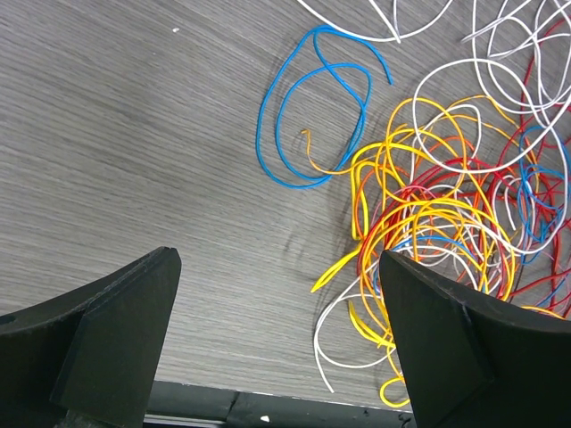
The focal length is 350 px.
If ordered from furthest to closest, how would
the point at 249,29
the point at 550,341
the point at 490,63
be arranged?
1. the point at 490,63
2. the point at 249,29
3. the point at 550,341

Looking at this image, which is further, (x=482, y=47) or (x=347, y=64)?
(x=482, y=47)

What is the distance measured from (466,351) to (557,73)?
355 millimetres

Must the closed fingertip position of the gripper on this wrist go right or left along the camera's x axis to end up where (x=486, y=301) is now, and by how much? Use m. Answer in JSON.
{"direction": "right", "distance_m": 0.055}

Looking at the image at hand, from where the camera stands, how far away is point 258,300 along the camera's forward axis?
25.5 cm

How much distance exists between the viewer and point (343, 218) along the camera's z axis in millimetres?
267

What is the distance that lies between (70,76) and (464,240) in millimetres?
306

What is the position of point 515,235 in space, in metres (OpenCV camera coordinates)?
(0.223, 0.019, 0.338)

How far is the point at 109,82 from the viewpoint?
0.639ft

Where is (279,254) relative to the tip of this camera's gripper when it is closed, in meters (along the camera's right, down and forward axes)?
(-0.001, 0.010, 0.105)

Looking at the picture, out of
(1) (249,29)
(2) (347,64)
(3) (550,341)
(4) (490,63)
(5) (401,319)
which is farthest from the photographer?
(4) (490,63)

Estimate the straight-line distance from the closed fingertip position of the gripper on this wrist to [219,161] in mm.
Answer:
101

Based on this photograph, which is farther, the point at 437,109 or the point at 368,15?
the point at 437,109

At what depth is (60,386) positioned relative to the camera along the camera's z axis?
70 mm

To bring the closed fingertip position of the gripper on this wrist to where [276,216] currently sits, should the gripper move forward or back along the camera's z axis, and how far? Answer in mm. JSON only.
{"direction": "forward", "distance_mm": 98}

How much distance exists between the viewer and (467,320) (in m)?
0.080

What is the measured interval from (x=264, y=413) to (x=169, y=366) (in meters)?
0.106

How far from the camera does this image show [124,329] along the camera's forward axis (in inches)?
3.89

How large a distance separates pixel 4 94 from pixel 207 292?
0.524 ft

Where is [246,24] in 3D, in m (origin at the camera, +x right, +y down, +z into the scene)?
(-0.024, -0.118, 0.215)

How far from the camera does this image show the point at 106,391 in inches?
3.51

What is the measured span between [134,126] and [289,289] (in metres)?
0.153

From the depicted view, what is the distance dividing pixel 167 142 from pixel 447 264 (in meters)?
0.257

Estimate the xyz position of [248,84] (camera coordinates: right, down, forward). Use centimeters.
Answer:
(-2.4, -8.4, 22.2)

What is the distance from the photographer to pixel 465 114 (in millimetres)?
288

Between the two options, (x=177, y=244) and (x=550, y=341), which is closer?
(x=550, y=341)

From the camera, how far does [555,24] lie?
304 mm
